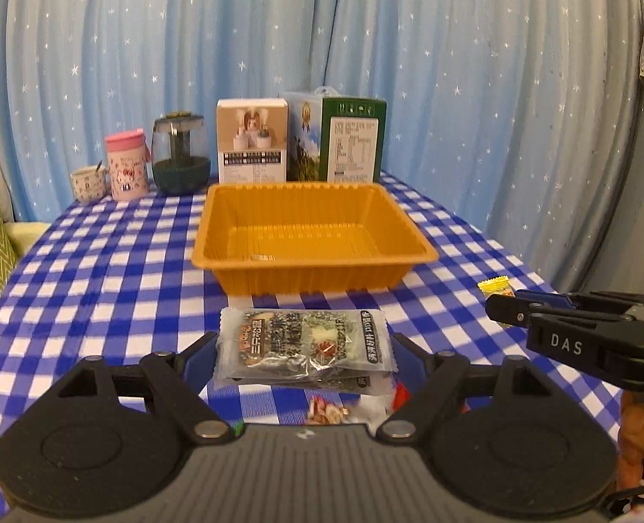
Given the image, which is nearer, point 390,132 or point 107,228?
point 107,228

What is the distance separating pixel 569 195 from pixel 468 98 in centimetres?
54.0

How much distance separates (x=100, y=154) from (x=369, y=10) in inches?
35.60

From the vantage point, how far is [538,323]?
0.457 ft

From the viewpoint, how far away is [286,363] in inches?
5.12

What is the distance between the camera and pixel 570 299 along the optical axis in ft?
0.58

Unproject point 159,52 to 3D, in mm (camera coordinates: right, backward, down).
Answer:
(-437, -658, -576)

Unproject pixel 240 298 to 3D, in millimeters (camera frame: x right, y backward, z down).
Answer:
(-93, -357, 42)

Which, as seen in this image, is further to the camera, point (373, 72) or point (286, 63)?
point (373, 72)

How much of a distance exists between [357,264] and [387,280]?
71 mm

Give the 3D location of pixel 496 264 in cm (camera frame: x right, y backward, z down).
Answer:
(28.7, -47.0, 0.5)

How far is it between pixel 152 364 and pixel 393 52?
939 mm

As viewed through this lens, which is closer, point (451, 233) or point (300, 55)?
point (451, 233)

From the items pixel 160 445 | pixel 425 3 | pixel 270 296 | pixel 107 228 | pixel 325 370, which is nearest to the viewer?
pixel 160 445

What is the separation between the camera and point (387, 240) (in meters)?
0.45

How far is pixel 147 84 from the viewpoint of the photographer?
707mm

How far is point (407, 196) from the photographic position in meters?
0.68

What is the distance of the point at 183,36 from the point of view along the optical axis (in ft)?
2.13

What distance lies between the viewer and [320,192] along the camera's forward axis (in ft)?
1.61

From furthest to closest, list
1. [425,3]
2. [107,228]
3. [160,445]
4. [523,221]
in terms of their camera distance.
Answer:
[523,221], [425,3], [107,228], [160,445]

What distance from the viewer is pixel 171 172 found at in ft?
1.87

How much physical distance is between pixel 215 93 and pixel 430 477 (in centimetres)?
94.4

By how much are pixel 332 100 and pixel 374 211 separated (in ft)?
0.65
